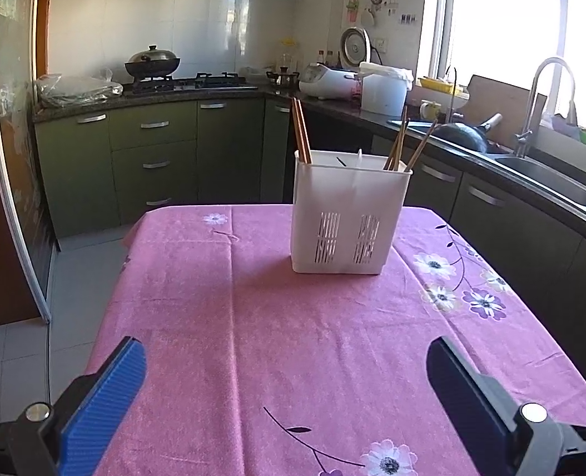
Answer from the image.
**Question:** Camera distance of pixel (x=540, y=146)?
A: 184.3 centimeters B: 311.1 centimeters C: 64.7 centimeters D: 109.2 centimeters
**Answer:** D

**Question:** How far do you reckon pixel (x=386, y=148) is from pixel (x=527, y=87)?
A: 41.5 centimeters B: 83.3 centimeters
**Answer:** B

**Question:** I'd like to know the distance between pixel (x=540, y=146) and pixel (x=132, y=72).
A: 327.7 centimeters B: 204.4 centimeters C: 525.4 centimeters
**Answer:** B

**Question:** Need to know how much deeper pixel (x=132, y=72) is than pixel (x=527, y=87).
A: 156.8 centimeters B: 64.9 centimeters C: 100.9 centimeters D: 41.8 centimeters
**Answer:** D

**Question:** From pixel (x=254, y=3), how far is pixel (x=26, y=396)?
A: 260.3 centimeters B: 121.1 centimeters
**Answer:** A

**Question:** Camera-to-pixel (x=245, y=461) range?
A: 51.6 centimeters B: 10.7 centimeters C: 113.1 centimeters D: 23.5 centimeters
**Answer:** D

